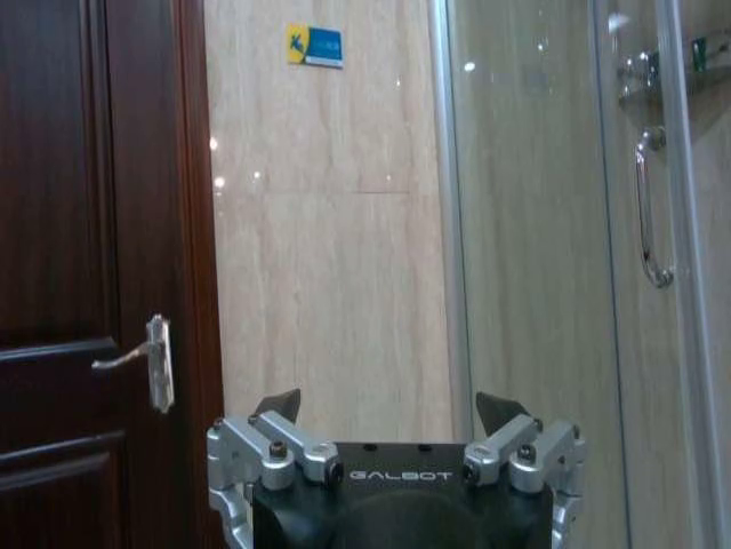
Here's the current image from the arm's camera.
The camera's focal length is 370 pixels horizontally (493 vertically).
[request] What distance separates the surface at x=281, y=332 from the surface at x=45, y=469? Tell me briefly.
[reply] Best guess: 460 mm.
[request] Estimate the camera's range to the surface at x=664, y=162. Tell me briefly.
[reply] Looks like 488 mm.
[request] Between the surface at x=441, y=161 and the surface at x=142, y=280, what's the distance? Tell me briefly.
[reply] Just about 666 mm.
[request] i need the depth for the surface at x=281, y=332
Tell me briefly.
[reply] 735 mm.
[request] farther from camera: the surface at x=441, y=161 than the surface at x=626, y=286?
[reply] Yes.
[request] Let me know the depth of the surface at x=45, y=469. Answer in a sentence.
[reply] I'd say 673 mm.
